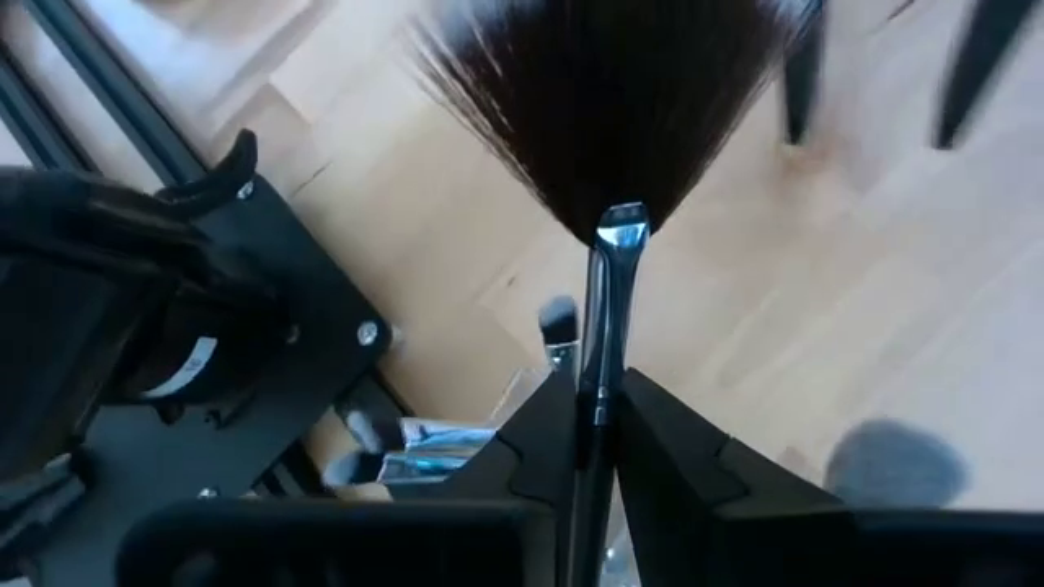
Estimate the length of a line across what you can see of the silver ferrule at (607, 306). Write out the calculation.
Actual span ≈ 3.3 cm
Endpoints: (592, 392), (626, 204)
Apparent span = √((626 − 592)² + (392 − 204)²) = 191 px
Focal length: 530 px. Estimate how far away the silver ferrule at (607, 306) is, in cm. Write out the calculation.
Distance = focal length × actual span / apparent span = 530 × 3.3 / 191 = 9.2 cm
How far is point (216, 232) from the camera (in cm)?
26.1
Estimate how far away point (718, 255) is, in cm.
22.9
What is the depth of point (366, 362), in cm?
23.2
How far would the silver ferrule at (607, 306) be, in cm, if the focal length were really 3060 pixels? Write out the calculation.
Distance = focal length × actual span / apparent span = 3060 × 3.3 / 191 = 52.9 cm
